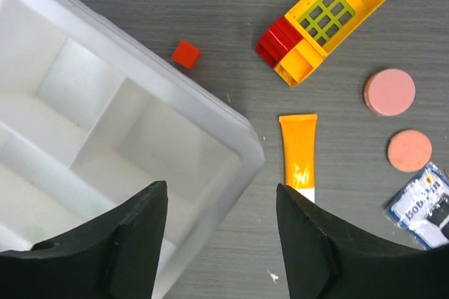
Rotating the picture 90 degrees counterclockwise, which would sit farther right, the tube located at x=299, y=149 or the brick located at x=186, y=54? the tube
If this photo were flipped upside down, would the pink compact located at x=390, y=92 appear below the tube located at x=299, y=149? yes
To place a cup beside the brick located at x=186, y=54 on the side away from the tube located at x=299, y=149, should it go right or left of the brick located at x=186, y=54 in the image? left
To approach the tube located at x=299, y=149 from its side facing toward the gripper, should you come in from the right or left, in the camera's view? left
